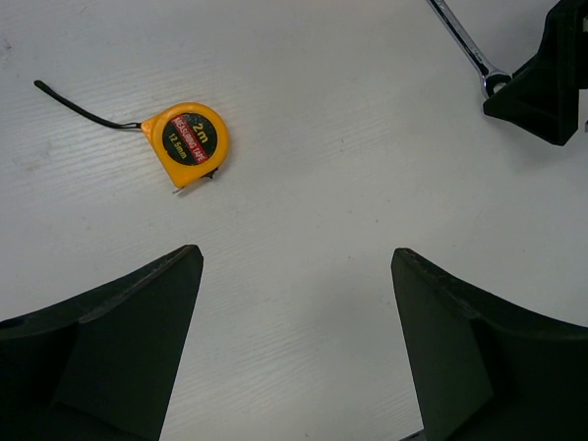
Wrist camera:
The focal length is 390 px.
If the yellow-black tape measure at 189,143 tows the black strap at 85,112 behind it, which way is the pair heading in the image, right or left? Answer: right
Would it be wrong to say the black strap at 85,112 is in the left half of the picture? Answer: no
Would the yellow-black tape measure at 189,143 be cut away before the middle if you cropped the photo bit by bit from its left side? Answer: yes
